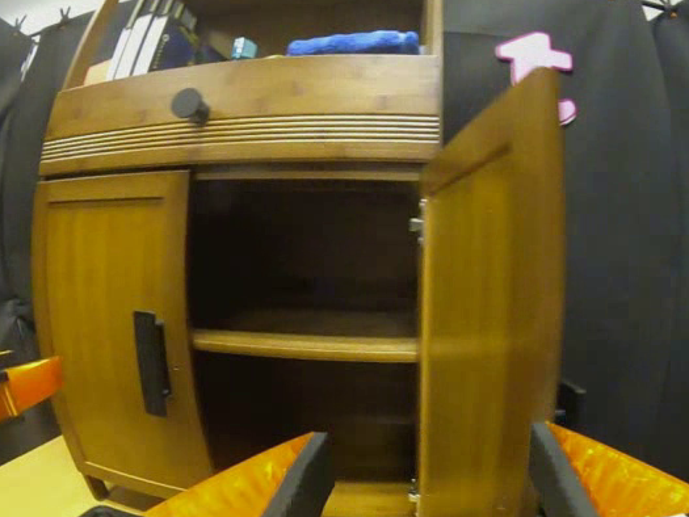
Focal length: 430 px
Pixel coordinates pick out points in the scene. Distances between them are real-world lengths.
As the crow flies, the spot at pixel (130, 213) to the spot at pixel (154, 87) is 19.4 centimetres.
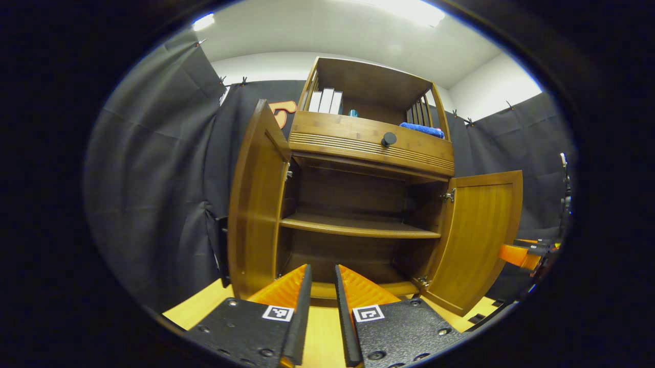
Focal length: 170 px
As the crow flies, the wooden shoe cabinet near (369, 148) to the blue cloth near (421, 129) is 24.8 centimetres.
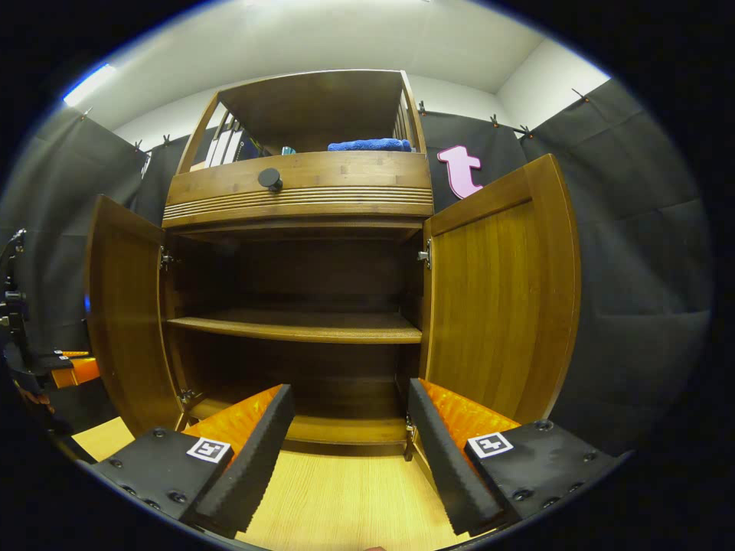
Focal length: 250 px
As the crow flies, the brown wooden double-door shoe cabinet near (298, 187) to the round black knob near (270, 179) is 6.0 centimetres.
